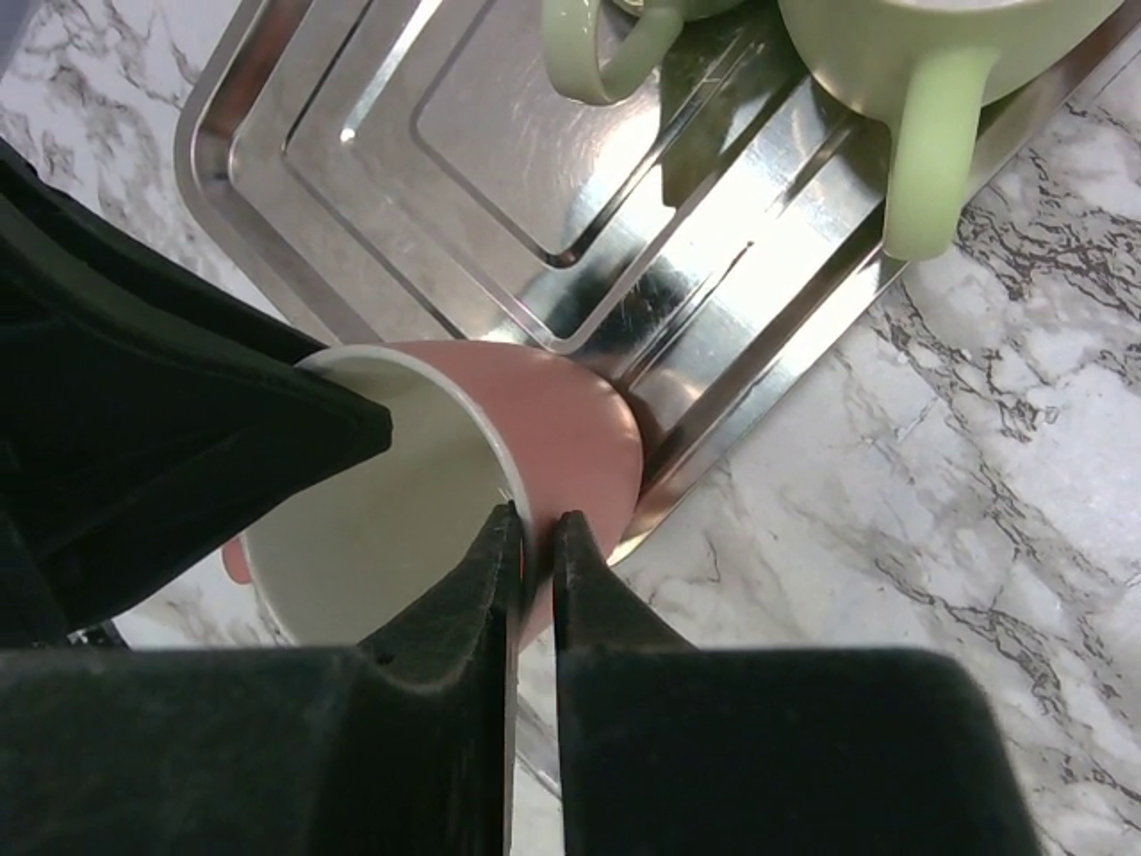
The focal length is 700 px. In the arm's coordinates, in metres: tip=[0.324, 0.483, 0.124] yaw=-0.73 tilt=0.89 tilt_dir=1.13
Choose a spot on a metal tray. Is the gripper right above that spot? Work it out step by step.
Metal tray: at (382, 156)
Where the gripper would land: (614, 498)
Gap right in the image ≈ -0.107 m
Gap up in the image ≈ 0.126 m
Image right, in the arm's axes = (cos(yaw), sin(yaw)) = (cos(-0.73), sin(-0.73)) = (0.745, -0.667)
Image up, in the arm's axes = (-sin(yaw), cos(yaw)) = (0.667, 0.745)
Move = gap right × image right + gap up × image up = -0.107 × (0.745, -0.667) + 0.126 × (0.667, 0.745) = (0.004, 0.165) m
Goal = tip + move = (0.324, 0.483) + (0.004, 0.165) = (0.328, 0.648) m
Distance to move = √(0.004² + 0.165²) = 0.165 m
Lined up (within 0.02 m)? 0.165 ≥ 0.02, so no
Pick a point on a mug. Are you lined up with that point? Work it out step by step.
Mug: at (917, 66)
Where the gripper would land: (614, 498)
Gap right in the image ≈ 0.074 m
Gap up in the image ≈ 0.089 m
Image right, in the arm's axes = (cos(yaw), sin(yaw)) = (cos(-0.73), sin(-0.73)) = (0.745, -0.667)
Image up, in the arm's axes = (-sin(yaw), cos(yaw)) = (0.667, 0.745)
Move = gap right × image right + gap up × image up = 0.074 × (0.745, -0.667) + 0.089 × (0.667, 0.745) = (0.114, 0.017) m
Goal = tip + move = (0.324, 0.483) + (0.114, 0.017) = (0.438, 0.500) m
Distance to move = √(0.114² + 0.017²) = 0.115 m
Lined up (within 0.02 m)? 0.115 ≥ 0.02, so no
